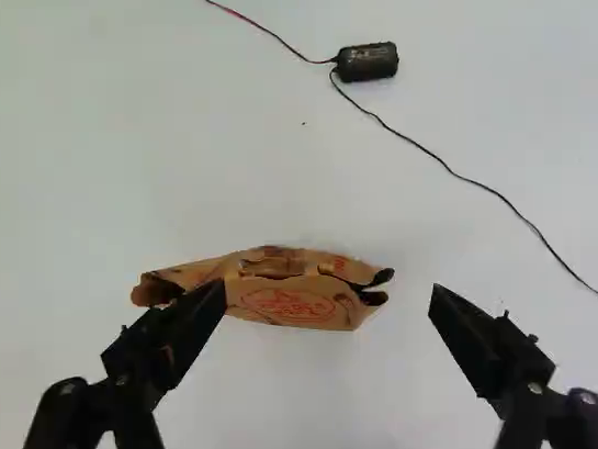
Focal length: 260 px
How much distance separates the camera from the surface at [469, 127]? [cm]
73.1 centimetres

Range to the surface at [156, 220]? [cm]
76.9 centimetres

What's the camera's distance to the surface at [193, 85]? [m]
0.852 metres

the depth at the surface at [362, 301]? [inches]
14.6 inches

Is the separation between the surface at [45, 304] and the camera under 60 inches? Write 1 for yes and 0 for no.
1

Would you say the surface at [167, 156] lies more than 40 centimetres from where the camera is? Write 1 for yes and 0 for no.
1

